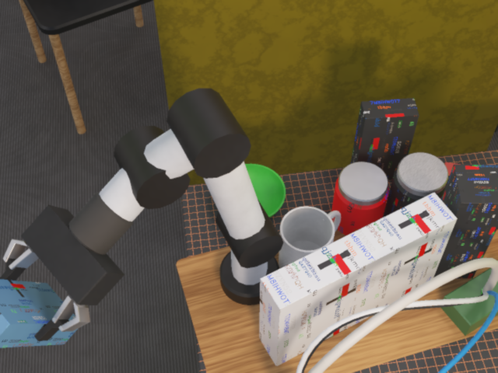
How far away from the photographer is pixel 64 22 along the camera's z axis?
2.078m

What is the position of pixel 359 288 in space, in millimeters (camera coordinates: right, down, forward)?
(159, 148, 1071)

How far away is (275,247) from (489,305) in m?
0.353

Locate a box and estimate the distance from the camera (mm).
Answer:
[352,276], 1023 mm

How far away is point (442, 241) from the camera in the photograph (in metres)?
1.101

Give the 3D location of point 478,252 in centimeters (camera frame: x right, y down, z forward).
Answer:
(35.9, 10.4, 115.7)

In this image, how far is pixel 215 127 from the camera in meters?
0.842

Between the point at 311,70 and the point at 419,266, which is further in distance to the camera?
the point at 311,70

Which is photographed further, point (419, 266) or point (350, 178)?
point (350, 178)

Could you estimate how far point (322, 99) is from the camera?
66.82 inches

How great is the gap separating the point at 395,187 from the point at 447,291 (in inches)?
7.61

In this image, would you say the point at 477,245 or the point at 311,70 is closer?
the point at 477,245

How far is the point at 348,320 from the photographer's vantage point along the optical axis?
38.30 inches

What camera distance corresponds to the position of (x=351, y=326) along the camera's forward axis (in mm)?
1175

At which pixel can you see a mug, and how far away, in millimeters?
(306,232), 1246 millimeters

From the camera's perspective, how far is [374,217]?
1223 millimetres

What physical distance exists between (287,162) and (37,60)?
3.987ft

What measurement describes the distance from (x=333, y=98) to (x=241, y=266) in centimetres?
67.8

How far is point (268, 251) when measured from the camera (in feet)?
3.584
